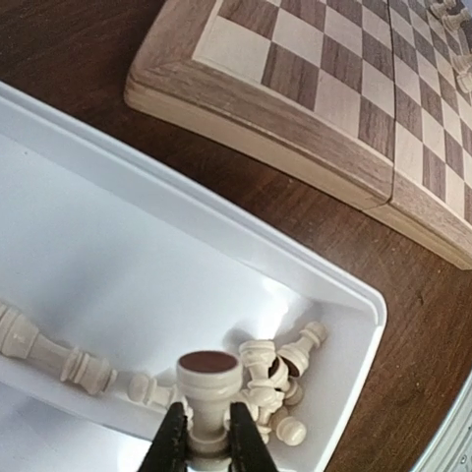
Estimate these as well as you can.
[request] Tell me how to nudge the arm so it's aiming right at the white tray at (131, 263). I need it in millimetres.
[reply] left: 32, then up: 26
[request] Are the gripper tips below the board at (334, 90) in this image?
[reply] yes
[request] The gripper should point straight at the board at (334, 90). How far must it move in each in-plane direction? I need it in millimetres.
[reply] right: 66, then up: 98
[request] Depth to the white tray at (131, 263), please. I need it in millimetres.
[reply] 133
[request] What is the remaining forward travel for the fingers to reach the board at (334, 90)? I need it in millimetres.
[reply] 110
